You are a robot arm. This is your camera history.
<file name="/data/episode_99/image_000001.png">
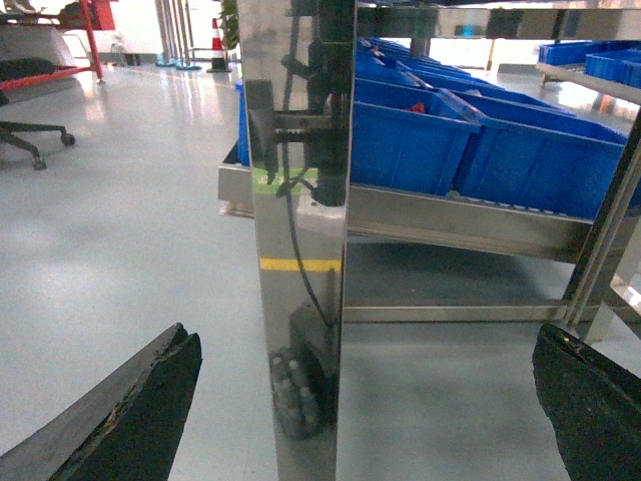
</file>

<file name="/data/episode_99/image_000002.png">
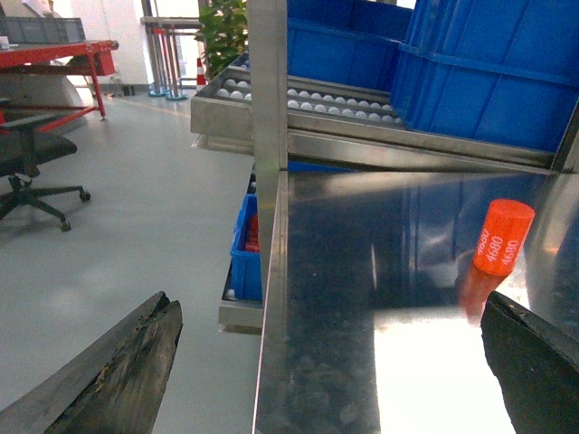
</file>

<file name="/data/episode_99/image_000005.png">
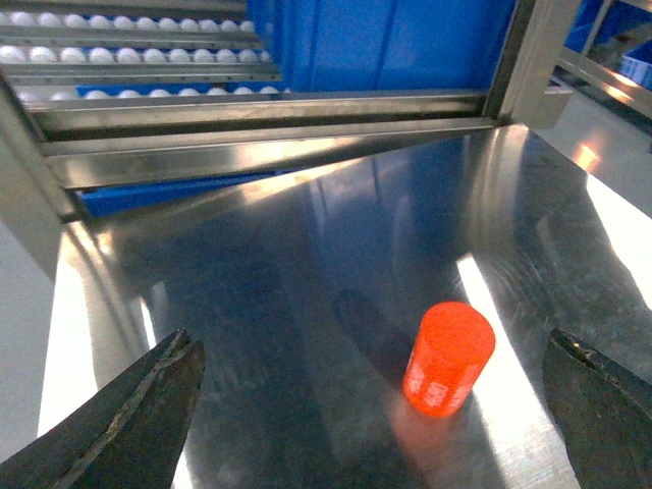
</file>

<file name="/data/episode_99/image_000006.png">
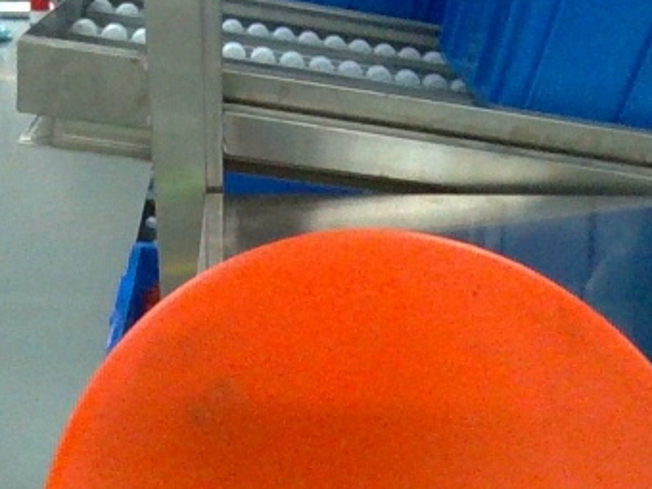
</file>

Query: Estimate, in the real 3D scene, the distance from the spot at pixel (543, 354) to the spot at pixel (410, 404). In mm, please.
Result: 14mm.
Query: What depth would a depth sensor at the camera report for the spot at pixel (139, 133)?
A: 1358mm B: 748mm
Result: B
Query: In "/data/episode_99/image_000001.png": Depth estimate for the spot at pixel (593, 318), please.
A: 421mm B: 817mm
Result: B
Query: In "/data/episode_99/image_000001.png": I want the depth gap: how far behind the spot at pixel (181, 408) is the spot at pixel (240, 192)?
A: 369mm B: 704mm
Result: B
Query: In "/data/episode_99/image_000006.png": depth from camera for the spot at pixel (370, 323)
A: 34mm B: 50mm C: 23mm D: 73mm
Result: D
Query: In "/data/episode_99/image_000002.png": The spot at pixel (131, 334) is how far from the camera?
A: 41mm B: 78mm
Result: B
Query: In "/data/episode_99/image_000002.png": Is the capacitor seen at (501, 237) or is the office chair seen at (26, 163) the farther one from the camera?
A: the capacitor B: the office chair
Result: B
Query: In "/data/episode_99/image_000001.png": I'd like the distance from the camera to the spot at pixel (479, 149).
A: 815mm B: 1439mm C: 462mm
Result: A
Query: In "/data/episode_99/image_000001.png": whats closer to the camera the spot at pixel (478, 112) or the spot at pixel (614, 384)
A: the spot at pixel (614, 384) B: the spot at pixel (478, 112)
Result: A
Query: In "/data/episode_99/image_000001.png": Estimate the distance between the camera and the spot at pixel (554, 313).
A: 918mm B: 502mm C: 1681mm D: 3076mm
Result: A
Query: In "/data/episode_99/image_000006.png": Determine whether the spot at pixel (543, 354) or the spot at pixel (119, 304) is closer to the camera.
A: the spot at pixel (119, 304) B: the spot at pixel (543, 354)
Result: B
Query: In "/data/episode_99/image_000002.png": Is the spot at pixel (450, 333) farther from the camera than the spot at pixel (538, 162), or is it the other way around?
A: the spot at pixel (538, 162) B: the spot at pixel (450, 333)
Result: A
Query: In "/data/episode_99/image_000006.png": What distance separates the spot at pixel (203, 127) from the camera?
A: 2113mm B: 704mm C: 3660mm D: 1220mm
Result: B
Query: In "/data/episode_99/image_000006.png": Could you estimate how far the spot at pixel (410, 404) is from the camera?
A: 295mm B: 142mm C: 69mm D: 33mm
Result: C
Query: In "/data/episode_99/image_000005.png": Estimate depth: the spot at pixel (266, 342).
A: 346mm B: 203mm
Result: A
